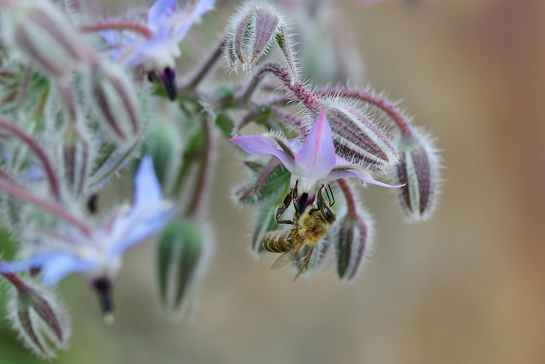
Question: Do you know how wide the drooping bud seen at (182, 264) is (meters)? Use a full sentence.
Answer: The width across the drooping bud seen at (182, 264) works out to 0.008m.

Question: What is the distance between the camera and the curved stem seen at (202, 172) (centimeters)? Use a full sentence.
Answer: The camera is separated from the curved stem seen at (202, 172) by 13.8cm.

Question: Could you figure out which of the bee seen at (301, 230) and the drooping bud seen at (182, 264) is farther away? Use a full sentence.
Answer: When the bee seen at (301, 230) and the drooping bud seen at (182, 264) are compared by camera distance, the farther is the drooping bud.

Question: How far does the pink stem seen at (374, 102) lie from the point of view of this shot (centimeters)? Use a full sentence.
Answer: The range from the camera to the pink stem seen at (374, 102) is 11.4cm.

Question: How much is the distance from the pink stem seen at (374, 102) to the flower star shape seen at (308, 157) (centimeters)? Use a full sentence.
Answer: The pink stem seen at (374, 102) and the flower star shape seen at (308, 157) sit about 1.8cm from each other.

